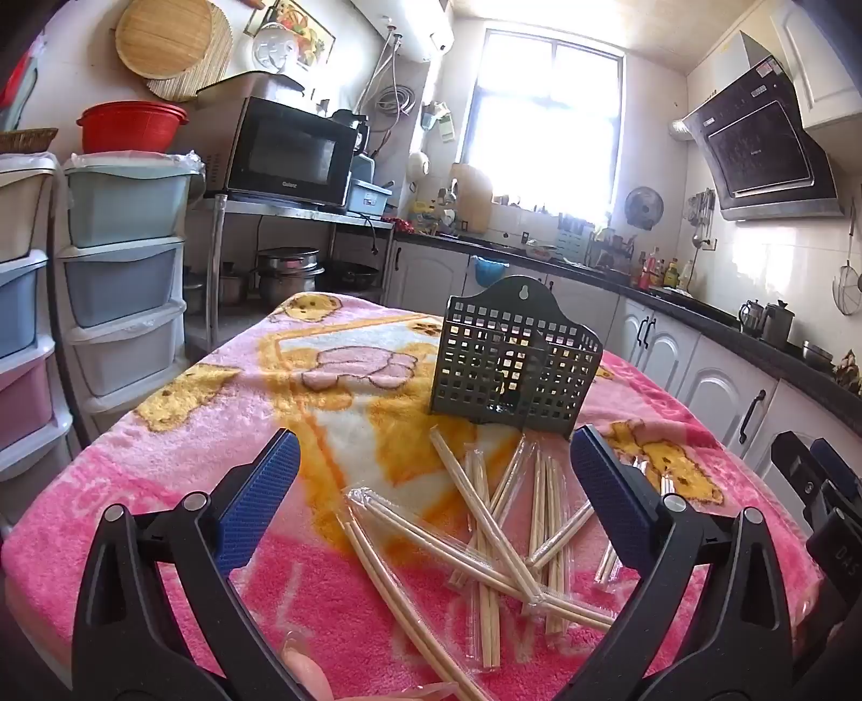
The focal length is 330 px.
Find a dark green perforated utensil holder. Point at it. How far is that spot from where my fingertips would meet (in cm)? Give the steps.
Where the fingertips would meet: pixel (429, 431), depth: about 13.1 cm
Dark green perforated utensil holder: pixel (514, 361), depth: about 34.6 cm
Ahead = object depth - fingertip depth = 34.6 - 13.1 = 21.5 cm
Right of the fingertips: about 8.9 cm
Down from the fingertips: about -1.6 cm
Distance = sqrt(ahead^2 + right^2 + down^2) = sqrt(21.5^2 + 8.9^2 + (-1.6)^2) = 23.3 cm
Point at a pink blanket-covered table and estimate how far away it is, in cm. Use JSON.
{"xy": [177, 452], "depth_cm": 20.8}
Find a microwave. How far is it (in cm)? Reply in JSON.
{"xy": [285, 151], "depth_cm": 71.9}
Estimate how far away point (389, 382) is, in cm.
40.9
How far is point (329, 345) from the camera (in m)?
0.49
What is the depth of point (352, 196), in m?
1.32
